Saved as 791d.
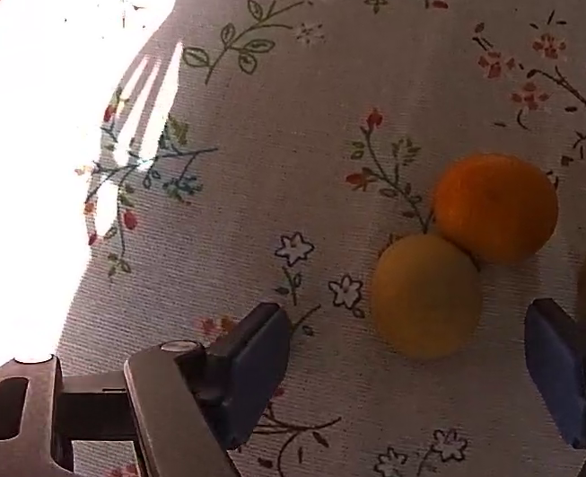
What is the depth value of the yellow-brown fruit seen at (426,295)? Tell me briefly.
Roughly 15.3 centimeters.

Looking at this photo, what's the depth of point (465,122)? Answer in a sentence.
The camera is 18.9 centimeters from point (465,122).

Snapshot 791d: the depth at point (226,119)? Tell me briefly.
19.6 centimeters from the camera.

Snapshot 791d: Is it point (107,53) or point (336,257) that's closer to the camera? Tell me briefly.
Point (336,257).

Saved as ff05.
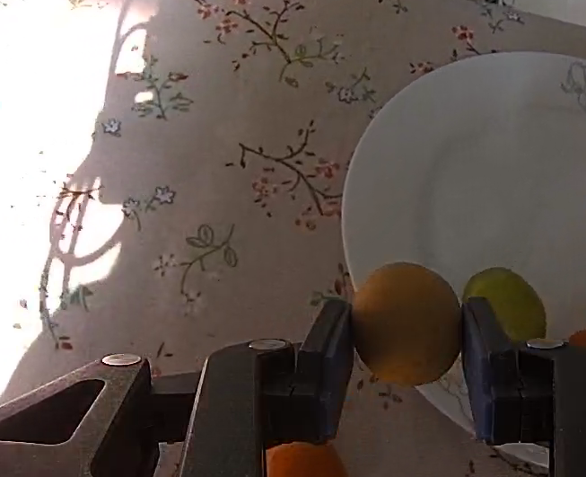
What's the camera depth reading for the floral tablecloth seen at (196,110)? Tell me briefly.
Depth: 30.4 centimeters.

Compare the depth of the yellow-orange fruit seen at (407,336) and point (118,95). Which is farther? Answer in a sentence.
Point (118,95), it's more distant.

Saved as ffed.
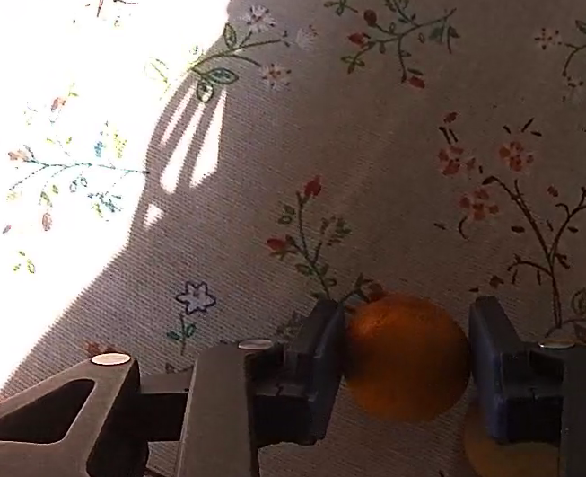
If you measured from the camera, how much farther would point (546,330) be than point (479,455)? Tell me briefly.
Estimated 2.8 centimeters.

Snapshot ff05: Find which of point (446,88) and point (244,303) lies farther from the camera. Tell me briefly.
Point (446,88), I'd say.

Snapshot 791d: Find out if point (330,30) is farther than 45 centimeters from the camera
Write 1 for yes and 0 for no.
0

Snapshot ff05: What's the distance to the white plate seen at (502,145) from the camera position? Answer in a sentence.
I'd say 29.0 centimeters.

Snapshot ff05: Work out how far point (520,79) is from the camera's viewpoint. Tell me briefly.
Roughly 30.2 centimeters.

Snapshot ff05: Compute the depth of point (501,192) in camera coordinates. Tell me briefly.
Close to 27.8 centimeters.

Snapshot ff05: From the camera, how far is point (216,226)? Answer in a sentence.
The camera is 27.0 centimeters from point (216,226).

